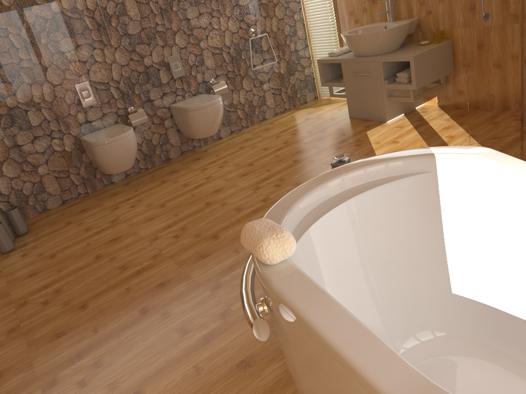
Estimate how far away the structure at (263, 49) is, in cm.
469.5
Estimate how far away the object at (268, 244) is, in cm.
112.6
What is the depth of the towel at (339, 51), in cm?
441.4
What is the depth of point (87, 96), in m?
3.901
